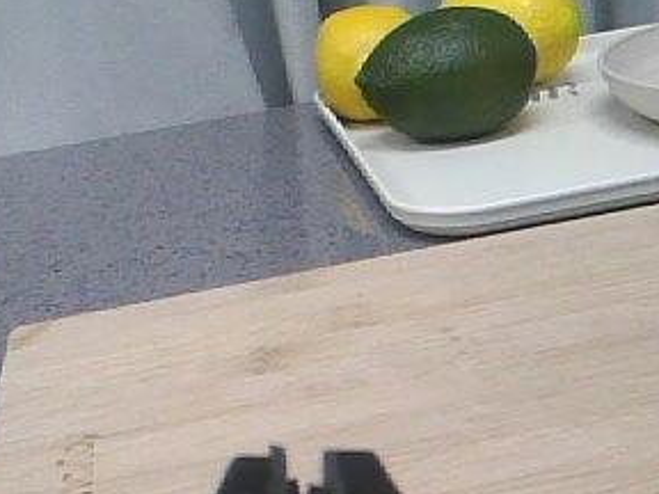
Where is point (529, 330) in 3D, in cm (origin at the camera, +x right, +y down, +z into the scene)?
(5.8, 2.4, 32.7)

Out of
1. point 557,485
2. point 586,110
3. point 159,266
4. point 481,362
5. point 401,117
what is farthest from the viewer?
point 586,110

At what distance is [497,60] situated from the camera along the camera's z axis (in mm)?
534

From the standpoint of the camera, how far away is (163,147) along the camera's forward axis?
64.4 centimetres

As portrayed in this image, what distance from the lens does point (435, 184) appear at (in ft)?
1.661

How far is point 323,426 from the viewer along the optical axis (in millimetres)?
290

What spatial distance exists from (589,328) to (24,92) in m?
0.442

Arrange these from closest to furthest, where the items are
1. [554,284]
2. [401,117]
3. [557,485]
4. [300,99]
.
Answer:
[557,485]
[554,284]
[401,117]
[300,99]

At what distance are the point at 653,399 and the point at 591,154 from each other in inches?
9.76

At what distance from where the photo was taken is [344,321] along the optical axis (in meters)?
0.350

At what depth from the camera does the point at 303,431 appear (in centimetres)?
28.9

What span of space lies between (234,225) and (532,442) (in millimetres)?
252

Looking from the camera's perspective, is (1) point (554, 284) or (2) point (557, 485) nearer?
(2) point (557, 485)

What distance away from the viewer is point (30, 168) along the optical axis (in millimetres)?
642

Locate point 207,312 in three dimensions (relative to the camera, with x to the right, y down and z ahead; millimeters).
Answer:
(-41, 22, 369)

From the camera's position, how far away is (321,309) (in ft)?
1.180

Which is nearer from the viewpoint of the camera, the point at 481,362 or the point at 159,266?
the point at 481,362

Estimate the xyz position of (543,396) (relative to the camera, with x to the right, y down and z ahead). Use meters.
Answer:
(0.055, 0.039, 0.291)

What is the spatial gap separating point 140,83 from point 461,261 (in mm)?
350

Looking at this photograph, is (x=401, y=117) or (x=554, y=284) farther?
(x=401, y=117)

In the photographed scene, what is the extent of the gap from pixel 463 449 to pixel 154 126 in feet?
1.494

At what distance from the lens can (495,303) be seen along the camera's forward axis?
34.9 centimetres

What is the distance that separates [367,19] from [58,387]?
0.333 m
